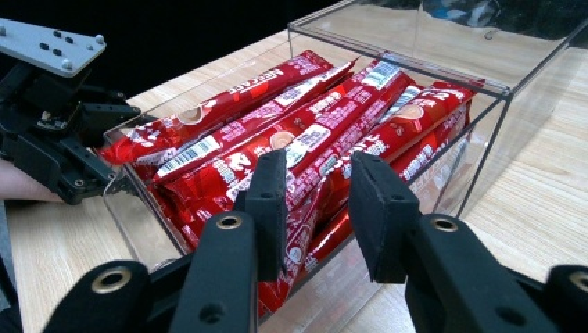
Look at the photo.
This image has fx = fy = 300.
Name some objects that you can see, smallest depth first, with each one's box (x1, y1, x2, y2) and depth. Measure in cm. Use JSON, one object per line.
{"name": "red snack packet", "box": [295, 103, 469, 283], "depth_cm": 10.9}
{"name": "red snack packet", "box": [258, 191, 325, 312], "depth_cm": 11.4}
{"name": "red snack packet", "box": [158, 69, 368, 248], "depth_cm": 12.3}
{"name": "red snack packet", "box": [286, 62, 415, 208], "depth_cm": 12.9}
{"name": "red snack packet", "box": [322, 82, 474, 221], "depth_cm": 13.5}
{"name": "red snack packet", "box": [153, 61, 355, 183], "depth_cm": 16.5}
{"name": "clear plastic box", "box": [104, 0, 588, 332], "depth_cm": 29.0}

